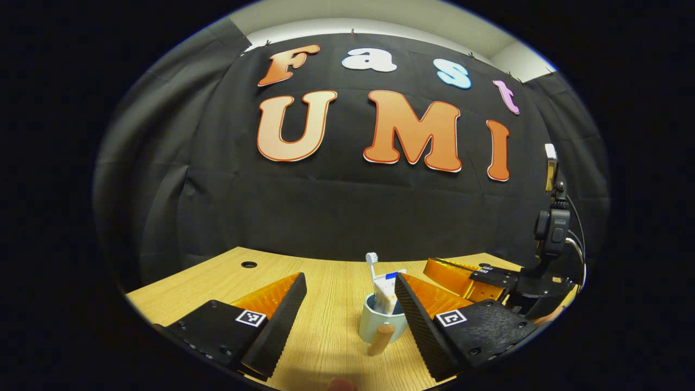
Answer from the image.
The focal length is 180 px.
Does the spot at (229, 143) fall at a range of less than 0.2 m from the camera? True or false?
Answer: False.
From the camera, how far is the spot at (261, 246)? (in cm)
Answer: 66.7 cm.
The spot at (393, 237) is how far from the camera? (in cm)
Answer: 64.5 cm.
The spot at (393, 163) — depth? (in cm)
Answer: 61.8 cm.
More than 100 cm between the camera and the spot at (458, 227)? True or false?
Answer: False.
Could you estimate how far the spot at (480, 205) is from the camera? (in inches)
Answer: 24.2 in.
